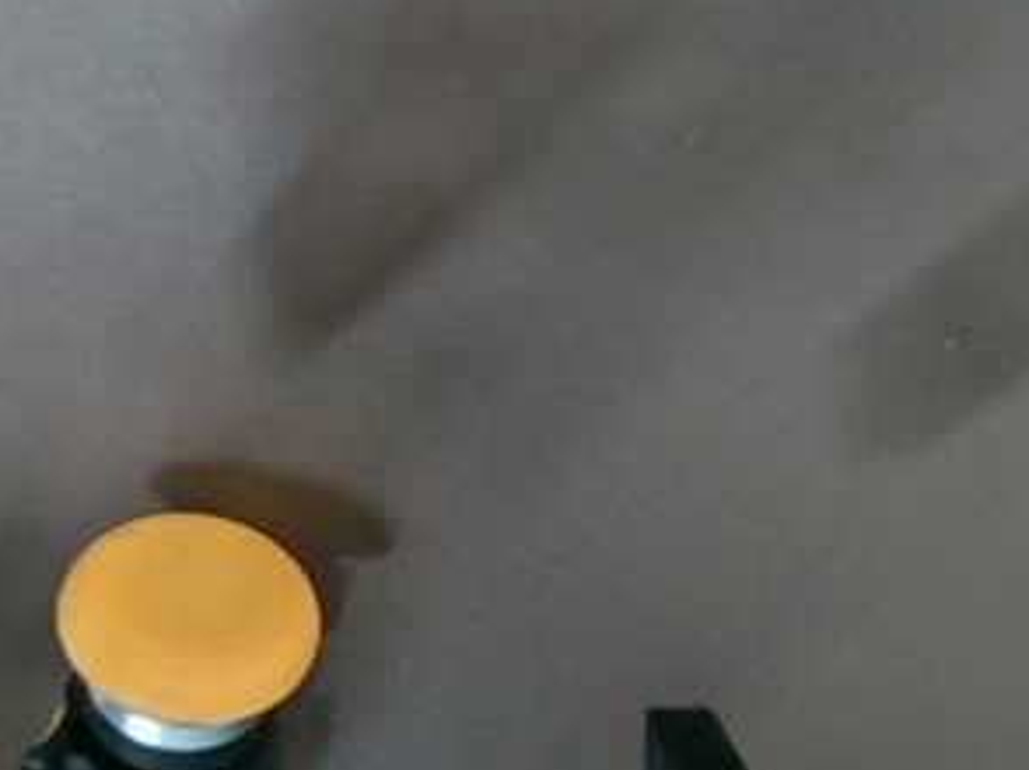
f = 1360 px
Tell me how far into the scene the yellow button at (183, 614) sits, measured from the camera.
19.8 centimeters.
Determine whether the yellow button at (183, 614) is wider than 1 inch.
Yes.
